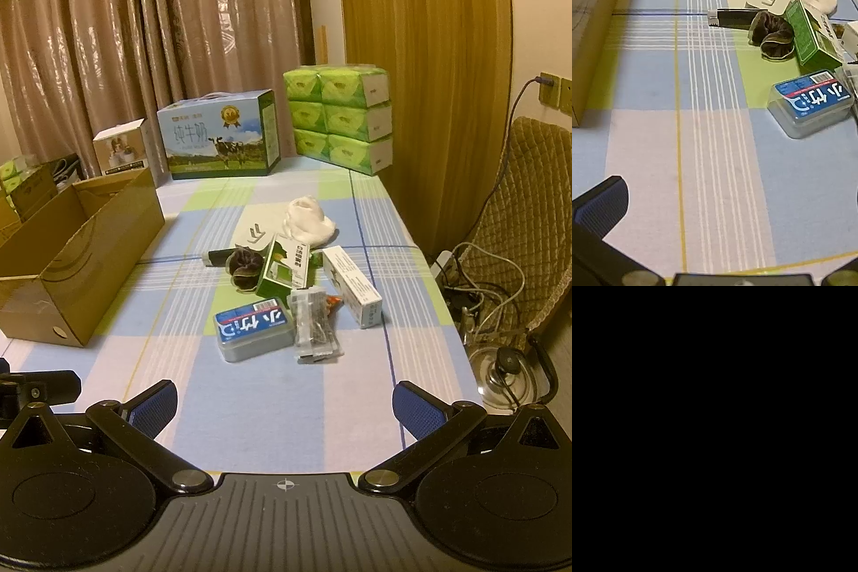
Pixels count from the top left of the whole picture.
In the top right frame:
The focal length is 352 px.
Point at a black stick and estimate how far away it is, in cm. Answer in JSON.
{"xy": [732, 15], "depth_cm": 47.0}
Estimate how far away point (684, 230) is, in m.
0.28
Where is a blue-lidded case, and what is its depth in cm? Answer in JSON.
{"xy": [811, 102], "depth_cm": 36.0}
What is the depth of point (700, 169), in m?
0.32
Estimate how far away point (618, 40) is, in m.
0.43
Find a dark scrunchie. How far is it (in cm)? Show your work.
Location: (772, 33)
Edge pixels: (748, 35), (794, 35)
Apparent size = 794 − 748 = 46 px
Real size ≈ 5.9 cm
Distance = focal length × real size / apparent size = 352 × 5.9 / 46 = 45.1 cm
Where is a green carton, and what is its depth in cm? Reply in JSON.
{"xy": [810, 33], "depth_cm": 41.7}
